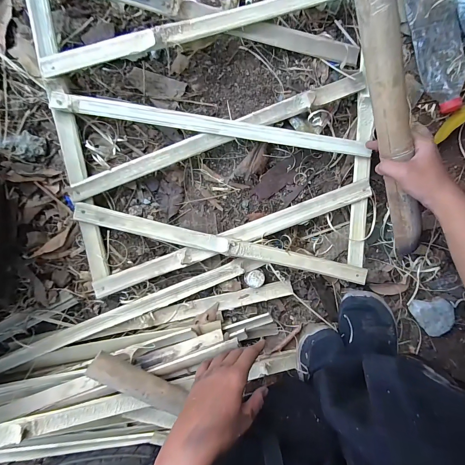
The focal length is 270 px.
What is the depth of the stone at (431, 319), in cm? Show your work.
Endpoints: (408, 310), (454, 310)
Real size ≈ 8.8 cm
Size in pixels = 454 - 408 = 46 px
Distance = focal length * real size / size in pixels = 270 * 8.8 / 46 = 51.7 cm
